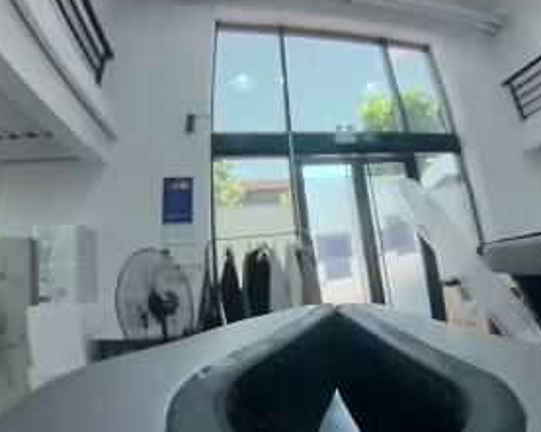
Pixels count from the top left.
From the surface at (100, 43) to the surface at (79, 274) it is 2.57 m.
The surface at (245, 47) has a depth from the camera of 3.86 m.
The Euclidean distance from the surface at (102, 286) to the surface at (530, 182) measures 6.19 m.
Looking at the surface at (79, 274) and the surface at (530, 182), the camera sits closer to the surface at (79, 274).
